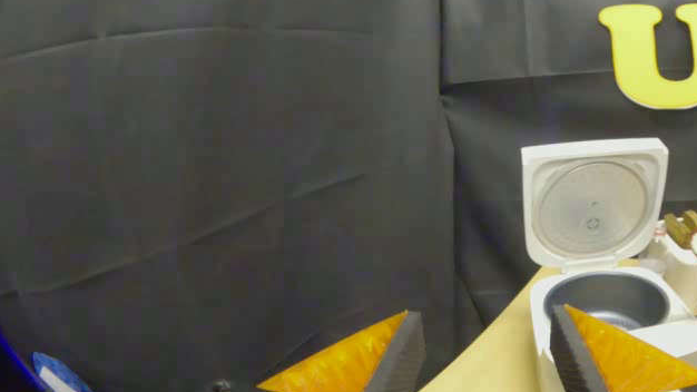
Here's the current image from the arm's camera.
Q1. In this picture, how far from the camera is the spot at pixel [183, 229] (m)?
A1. 0.643

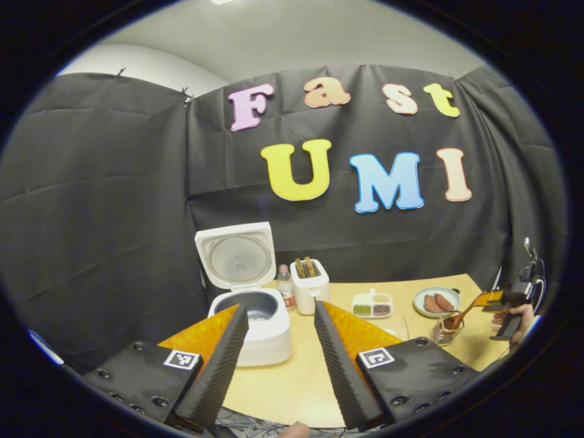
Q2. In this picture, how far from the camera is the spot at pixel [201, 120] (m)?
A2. 1.078

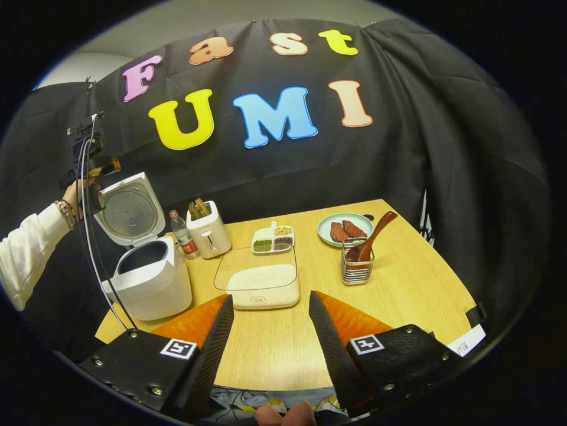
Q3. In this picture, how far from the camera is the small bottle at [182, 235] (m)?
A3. 0.602

